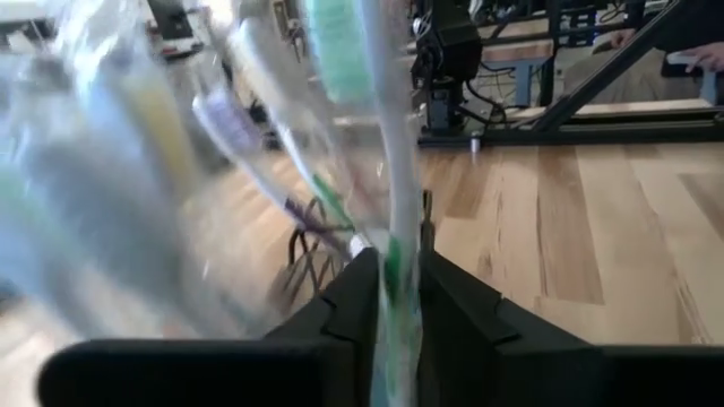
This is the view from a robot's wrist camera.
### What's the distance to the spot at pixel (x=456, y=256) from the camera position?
roughly 12.7 in

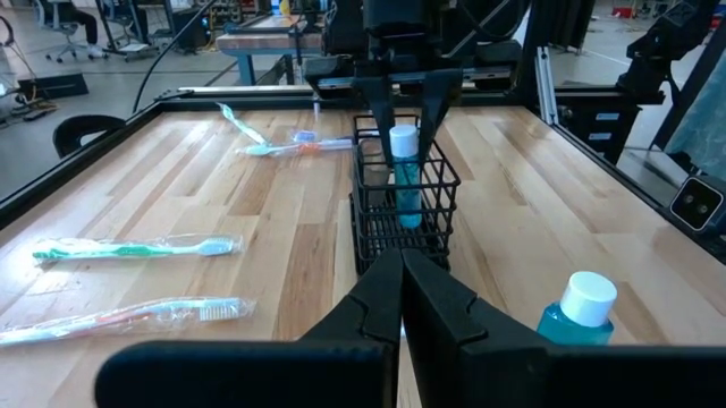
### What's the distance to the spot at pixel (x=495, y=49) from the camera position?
roughly 11.2 in

